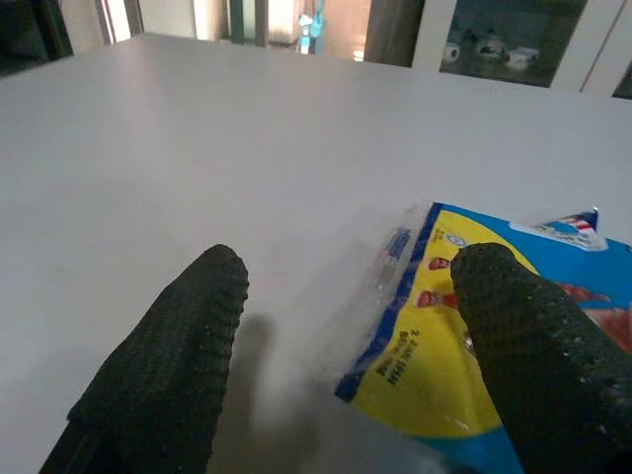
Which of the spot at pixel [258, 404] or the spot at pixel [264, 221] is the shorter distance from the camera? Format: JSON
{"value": "spot at pixel [258, 404]"}
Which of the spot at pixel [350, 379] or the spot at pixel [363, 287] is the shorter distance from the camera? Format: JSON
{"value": "spot at pixel [350, 379]"}
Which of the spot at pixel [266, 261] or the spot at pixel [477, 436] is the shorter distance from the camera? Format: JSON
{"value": "spot at pixel [477, 436]"}
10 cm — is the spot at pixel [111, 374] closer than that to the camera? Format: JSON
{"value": true}
